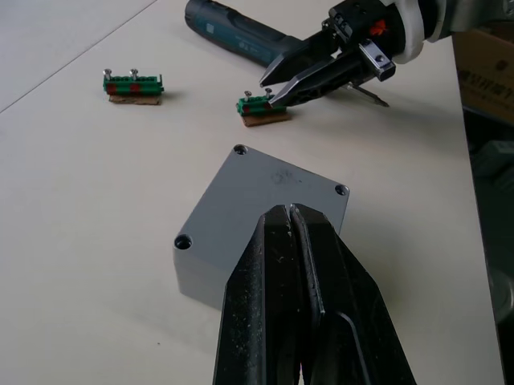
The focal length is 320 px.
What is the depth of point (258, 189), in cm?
17.0
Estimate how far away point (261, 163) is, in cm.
18.3
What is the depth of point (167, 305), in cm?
17.8
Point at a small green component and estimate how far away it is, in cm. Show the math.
Pixel: (258, 106)
Edges: (260, 96), (262, 115)
Apparent span = √((262 - 260)² + (115 - 96)²) = 19 px
Real span ≈ 1.7 cm
Distance from the camera = focal length · real span / apparent span = 320 · 1.7 / 19 = 28.6 cm
